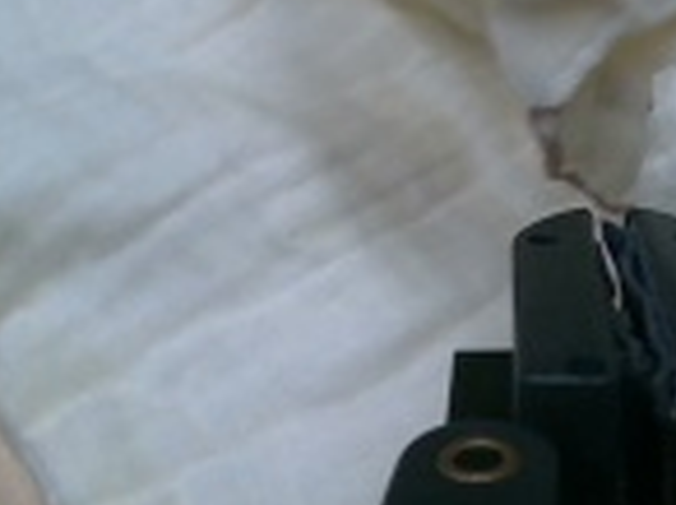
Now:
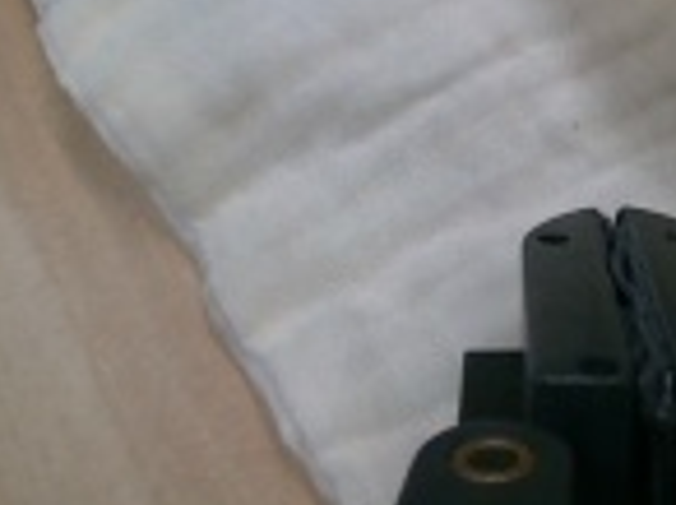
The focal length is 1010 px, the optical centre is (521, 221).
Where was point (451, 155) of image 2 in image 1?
[183, 272]
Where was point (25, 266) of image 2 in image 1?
out of view
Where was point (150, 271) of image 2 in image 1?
out of view
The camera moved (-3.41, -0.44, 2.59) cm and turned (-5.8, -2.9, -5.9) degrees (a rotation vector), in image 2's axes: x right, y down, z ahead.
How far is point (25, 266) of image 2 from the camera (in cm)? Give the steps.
In image 1: out of view, so can't triangulate
Estimated depth ≈ 12.7 cm
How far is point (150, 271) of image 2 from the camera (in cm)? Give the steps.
In image 1: out of view, so can't triangulate
Estimated depth ≈ 12.4 cm
